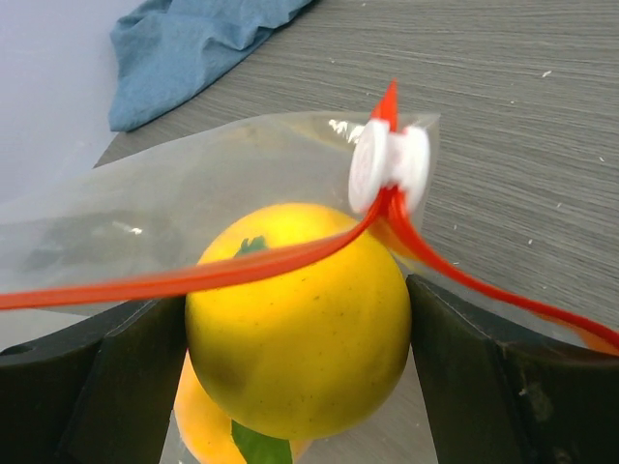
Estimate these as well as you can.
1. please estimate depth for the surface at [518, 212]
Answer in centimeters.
roughly 22.7 cm
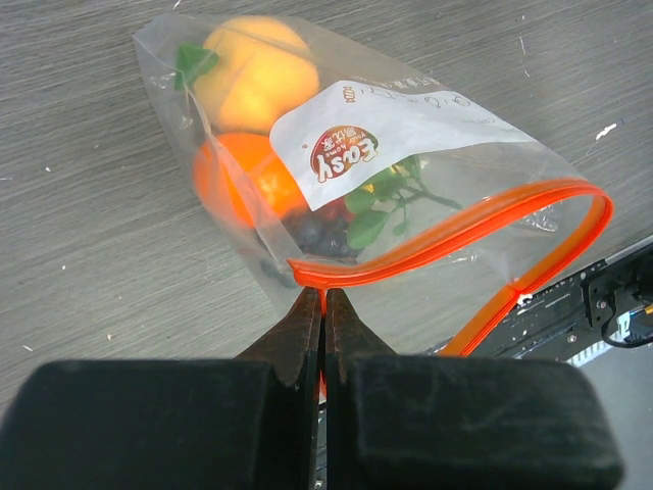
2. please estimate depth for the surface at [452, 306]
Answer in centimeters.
roughly 42.7 cm
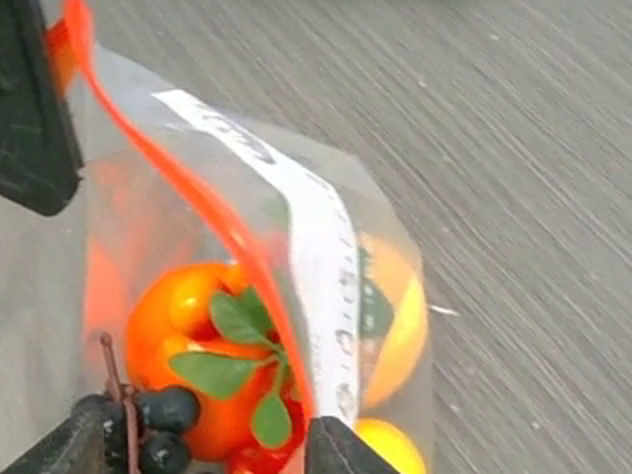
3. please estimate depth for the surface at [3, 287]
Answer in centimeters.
roughly 43.8 cm
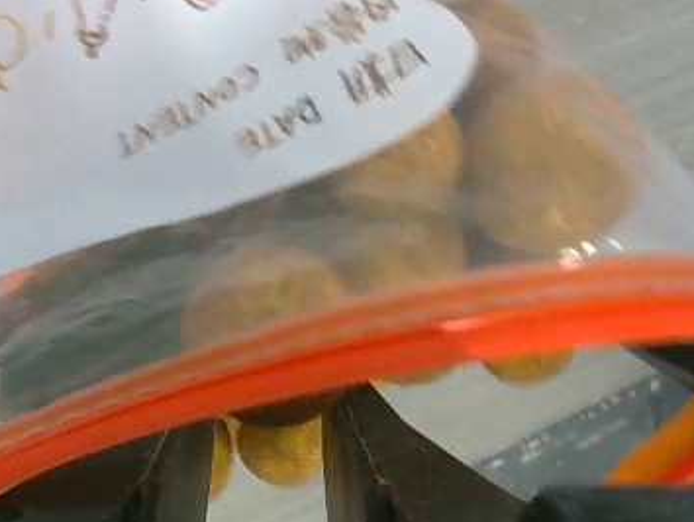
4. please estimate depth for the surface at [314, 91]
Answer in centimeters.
roughly 11.1 cm
